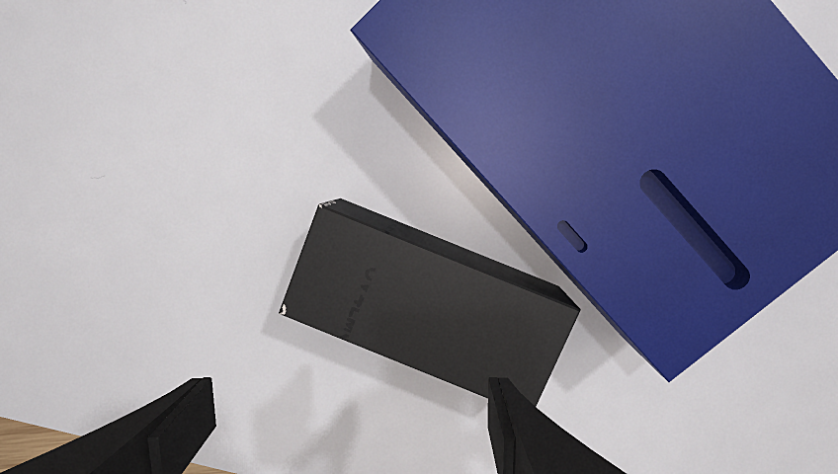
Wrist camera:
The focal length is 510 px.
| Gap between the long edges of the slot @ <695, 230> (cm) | 0.9 cm |
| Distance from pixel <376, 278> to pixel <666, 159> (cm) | 10.8 cm |
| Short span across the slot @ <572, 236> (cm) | 0.4 cm |
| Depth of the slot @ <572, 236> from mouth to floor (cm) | 0.5 cm |
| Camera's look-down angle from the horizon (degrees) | 82° |
